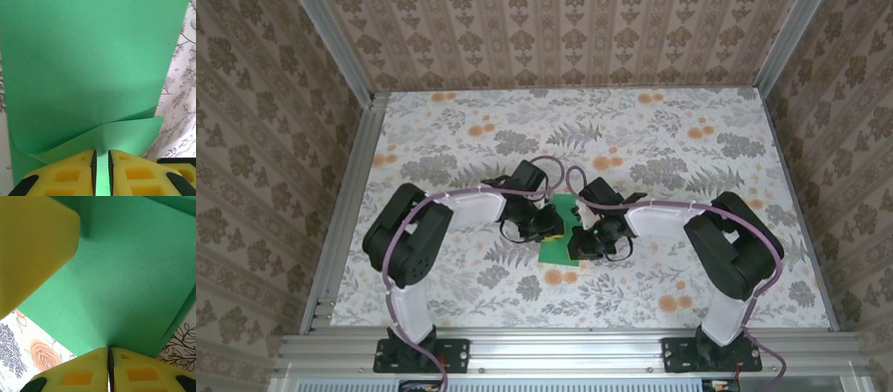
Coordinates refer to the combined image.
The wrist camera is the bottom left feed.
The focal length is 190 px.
Operator: How far is the paper plane at (145,264) from my fingertips in cm?
Robot: 5.2cm.
